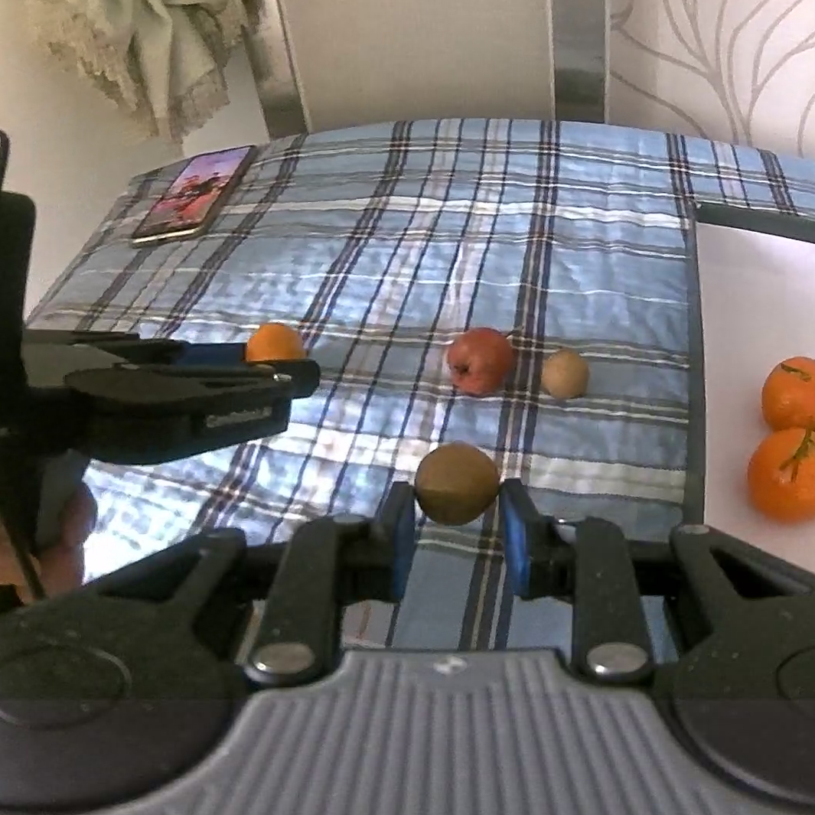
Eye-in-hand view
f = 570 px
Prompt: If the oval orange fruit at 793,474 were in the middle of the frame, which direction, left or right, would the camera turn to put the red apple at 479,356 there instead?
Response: Left

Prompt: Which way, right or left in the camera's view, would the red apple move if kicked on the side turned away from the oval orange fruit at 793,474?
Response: Right

